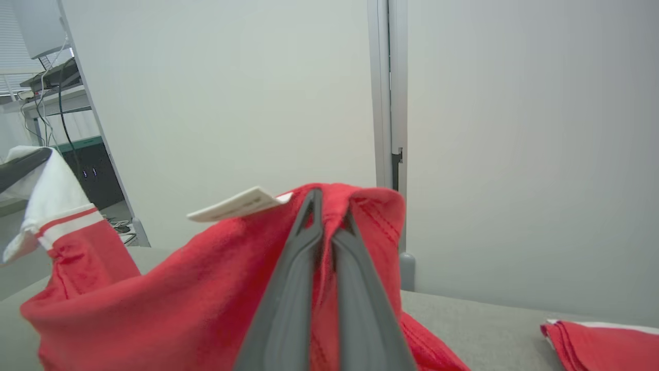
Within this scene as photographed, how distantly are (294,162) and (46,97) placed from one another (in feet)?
4.091

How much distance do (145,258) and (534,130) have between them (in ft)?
2.597

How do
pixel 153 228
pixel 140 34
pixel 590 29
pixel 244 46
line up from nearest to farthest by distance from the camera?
1. pixel 590 29
2. pixel 244 46
3. pixel 140 34
4. pixel 153 228

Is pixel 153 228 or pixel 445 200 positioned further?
pixel 153 228

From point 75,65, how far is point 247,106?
84.2cm

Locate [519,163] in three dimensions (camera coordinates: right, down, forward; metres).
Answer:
(0.364, -0.035, 0.469)

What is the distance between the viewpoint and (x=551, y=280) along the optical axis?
1.691 ft

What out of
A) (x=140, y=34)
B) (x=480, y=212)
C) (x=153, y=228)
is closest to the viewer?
(x=480, y=212)

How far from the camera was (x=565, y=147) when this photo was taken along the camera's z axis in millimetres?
433

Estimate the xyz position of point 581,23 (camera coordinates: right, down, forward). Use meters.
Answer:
(0.399, -0.248, 0.370)

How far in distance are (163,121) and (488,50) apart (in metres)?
0.872

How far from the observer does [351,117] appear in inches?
22.08

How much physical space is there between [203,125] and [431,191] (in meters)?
0.641

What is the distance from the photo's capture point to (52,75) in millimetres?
987

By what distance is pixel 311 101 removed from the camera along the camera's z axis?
0.584 metres

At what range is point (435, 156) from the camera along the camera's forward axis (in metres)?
0.522

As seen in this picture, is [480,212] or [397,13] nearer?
[397,13]

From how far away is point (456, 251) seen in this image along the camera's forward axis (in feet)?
1.886

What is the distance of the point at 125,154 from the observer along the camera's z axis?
918 mm

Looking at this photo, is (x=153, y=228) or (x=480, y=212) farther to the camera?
(x=153, y=228)

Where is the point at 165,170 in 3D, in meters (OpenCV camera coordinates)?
(-0.559, -0.038, 0.860)

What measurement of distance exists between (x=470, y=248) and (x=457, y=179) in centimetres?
16.9

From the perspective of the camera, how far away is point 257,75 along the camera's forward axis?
612mm
